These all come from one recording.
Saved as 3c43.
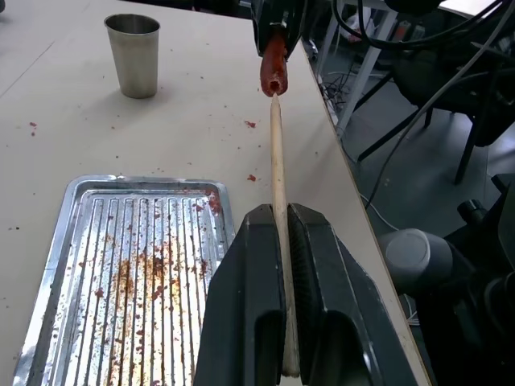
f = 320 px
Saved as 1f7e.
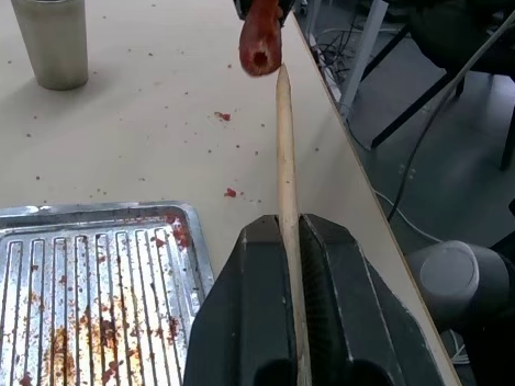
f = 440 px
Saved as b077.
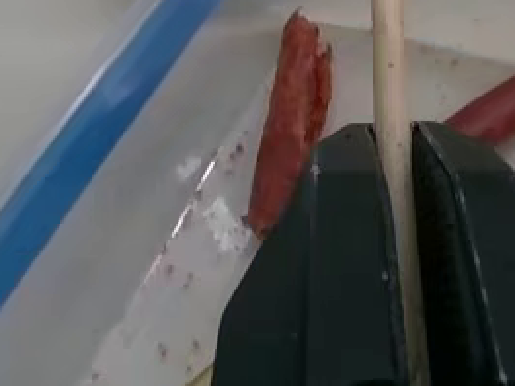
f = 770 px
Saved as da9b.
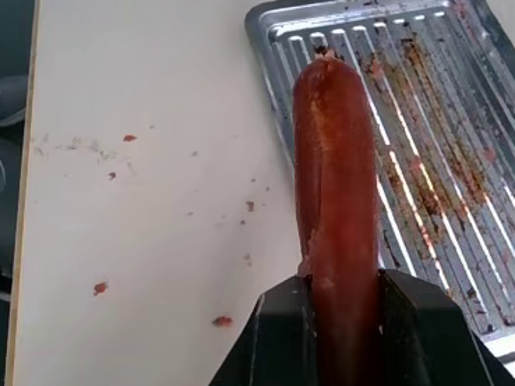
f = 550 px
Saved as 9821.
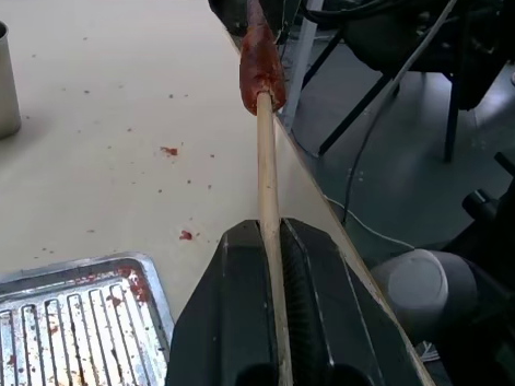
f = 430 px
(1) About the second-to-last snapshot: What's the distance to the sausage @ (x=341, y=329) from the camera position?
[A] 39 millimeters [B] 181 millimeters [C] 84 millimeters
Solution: [C]
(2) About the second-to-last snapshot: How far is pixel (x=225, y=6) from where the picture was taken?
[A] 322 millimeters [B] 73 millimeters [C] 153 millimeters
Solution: [A]
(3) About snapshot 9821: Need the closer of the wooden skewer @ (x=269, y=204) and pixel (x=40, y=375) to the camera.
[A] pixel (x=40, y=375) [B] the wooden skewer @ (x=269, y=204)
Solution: [B]
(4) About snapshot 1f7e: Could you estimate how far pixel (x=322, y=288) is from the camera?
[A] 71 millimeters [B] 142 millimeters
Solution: [A]
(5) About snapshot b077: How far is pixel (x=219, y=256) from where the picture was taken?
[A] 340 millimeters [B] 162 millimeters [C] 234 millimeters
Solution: [C]
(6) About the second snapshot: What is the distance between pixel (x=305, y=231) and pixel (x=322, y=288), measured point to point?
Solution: 20 millimeters.
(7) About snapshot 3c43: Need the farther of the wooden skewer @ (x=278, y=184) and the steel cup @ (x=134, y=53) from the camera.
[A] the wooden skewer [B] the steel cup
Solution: [B]
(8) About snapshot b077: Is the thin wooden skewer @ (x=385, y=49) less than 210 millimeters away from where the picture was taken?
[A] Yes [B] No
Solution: [A]
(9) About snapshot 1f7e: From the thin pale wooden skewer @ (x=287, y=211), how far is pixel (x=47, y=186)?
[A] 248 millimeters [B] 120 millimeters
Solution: [A]
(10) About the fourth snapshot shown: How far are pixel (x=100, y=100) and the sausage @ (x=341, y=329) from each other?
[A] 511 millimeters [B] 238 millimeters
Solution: [B]
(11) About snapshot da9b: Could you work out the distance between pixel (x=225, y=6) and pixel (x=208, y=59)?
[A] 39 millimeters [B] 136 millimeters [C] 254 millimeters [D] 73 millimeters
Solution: [A]
